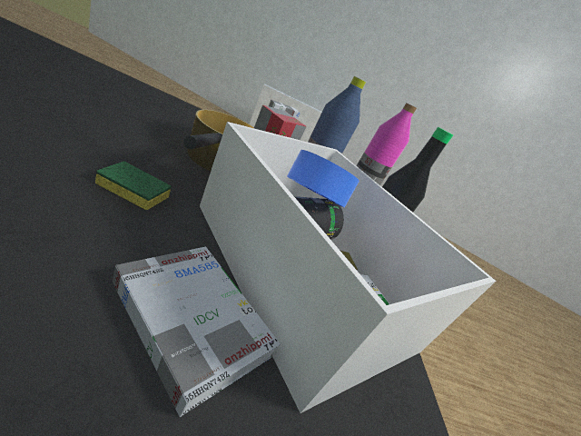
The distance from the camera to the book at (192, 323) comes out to 0.325 m.
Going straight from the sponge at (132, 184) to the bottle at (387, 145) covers 0.599 m.
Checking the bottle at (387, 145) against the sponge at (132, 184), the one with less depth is the sponge.
